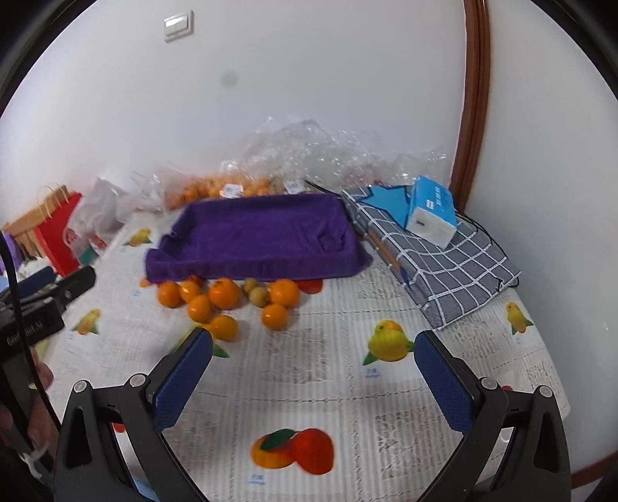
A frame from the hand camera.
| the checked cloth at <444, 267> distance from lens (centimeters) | 35.1 |
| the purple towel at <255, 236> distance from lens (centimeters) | 43.3 |
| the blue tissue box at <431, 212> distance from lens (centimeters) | 36.6 |
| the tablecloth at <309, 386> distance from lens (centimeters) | 23.3 |
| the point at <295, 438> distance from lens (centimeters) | 19.1 |
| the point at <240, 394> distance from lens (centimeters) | 22.3 |
